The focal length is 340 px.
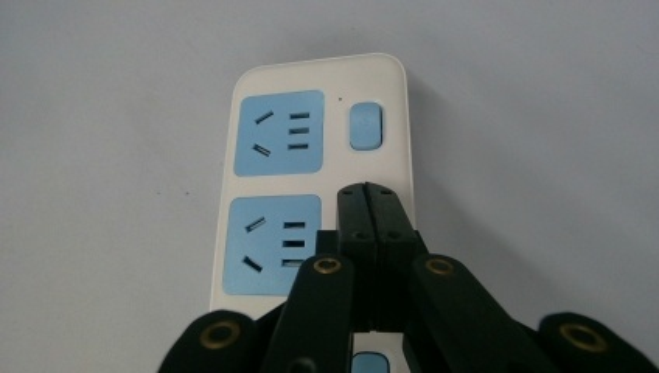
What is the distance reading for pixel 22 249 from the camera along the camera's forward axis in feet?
0.575

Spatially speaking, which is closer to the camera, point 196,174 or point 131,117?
point 196,174

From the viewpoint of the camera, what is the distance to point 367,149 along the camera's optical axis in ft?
0.388

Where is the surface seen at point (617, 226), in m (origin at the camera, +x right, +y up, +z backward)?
(0.103, -0.014, -0.120)

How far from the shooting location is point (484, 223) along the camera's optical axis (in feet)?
0.427

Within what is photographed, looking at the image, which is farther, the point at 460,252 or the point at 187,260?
the point at 187,260

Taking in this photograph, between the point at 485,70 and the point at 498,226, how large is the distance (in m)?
0.068

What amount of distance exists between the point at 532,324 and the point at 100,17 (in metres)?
0.284

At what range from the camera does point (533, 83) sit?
14.1 cm

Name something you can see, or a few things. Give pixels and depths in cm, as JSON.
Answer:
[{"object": "small blue switch", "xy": [367, 125], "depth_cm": 12.0}]

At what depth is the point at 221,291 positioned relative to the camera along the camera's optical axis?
11.5cm

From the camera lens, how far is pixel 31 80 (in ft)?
0.694

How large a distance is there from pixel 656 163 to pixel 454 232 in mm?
76

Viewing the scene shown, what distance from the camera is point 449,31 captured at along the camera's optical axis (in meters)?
0.156

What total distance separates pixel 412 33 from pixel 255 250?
123 mm

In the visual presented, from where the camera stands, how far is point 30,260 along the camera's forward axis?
0.172 m

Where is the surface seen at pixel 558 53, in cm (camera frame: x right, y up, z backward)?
(9.7, 5.6, -14.2)

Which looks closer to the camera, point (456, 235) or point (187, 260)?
point (456, 235)
